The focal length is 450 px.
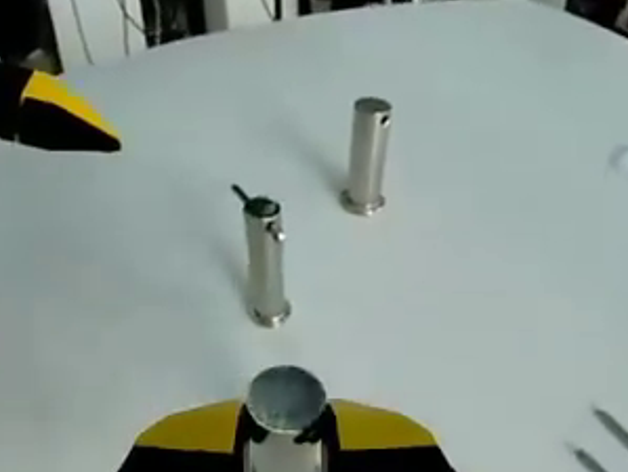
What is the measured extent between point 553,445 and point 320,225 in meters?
0.168

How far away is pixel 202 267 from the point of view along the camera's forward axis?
8.78 inches

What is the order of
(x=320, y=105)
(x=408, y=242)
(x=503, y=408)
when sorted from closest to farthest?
(x=503, y=408) < (x=408, y=242) < (x=320, y=105)

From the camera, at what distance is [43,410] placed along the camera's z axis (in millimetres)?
154

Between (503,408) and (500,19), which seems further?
(500,19)

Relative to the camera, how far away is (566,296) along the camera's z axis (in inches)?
8.35

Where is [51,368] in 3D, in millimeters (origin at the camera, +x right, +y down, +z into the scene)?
(-117, 63, 170)

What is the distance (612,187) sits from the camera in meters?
0.288

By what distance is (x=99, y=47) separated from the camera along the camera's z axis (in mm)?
1679

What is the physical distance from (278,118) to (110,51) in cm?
177.8

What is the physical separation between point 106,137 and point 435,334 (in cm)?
16.9

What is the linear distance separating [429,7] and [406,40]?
0.222 meters

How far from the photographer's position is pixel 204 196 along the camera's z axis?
0.876ft

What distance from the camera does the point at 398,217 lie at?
25.8 cm

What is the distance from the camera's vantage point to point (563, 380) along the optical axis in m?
0.175

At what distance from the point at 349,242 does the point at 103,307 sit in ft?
0.433

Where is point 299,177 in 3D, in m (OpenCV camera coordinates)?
(-0.009, -0.038, 0.284)

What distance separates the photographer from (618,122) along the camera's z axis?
1.233ft

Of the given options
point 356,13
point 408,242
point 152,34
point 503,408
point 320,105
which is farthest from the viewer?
point 152,34

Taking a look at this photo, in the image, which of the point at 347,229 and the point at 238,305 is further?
the point at 347,229

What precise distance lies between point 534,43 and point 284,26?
1.201 ft

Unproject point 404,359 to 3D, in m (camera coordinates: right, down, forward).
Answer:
(0.040, 0.054, 0.187)

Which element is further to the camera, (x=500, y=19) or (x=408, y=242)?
(x=500, y=19)
